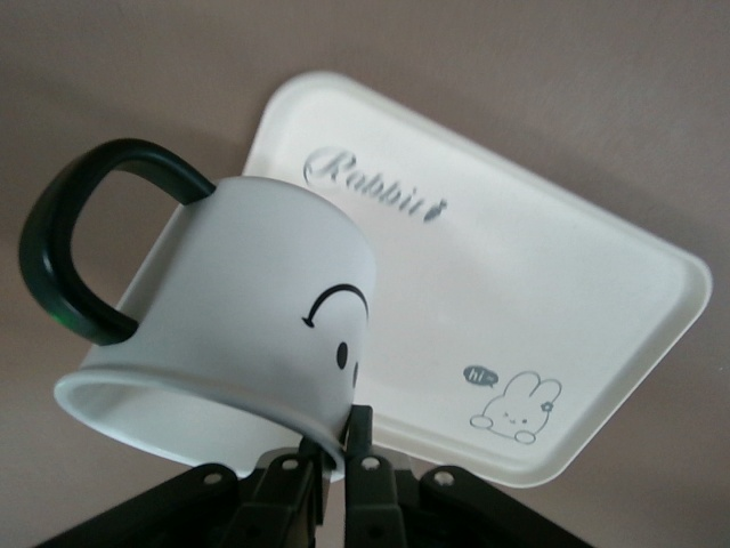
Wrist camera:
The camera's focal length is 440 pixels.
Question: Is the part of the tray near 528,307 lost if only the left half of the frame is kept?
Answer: yes

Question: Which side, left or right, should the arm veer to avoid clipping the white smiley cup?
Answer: right

